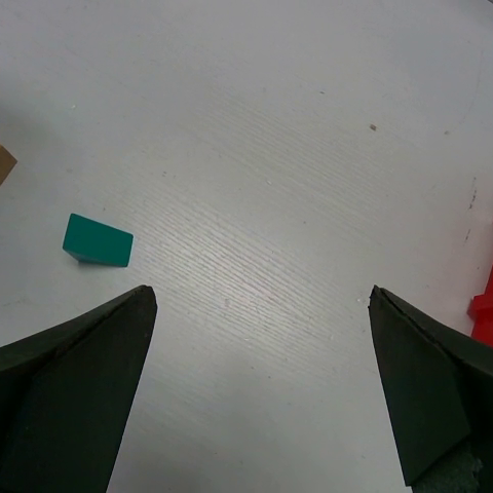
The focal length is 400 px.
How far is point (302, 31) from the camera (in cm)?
37.3
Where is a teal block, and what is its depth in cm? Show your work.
Position in the image: (91, 241)
Edges: (66, 233), (129, 255)
Apparent size = √((129 - 66)² + (255 - 233)²) = 67 px
True size ≈ 4.7 cm
Distance from the camera = focal length · true size / apparent size = 400 · 4.7 / 67 = 28.1 cm
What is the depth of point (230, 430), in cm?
27.9
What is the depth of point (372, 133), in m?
0.359
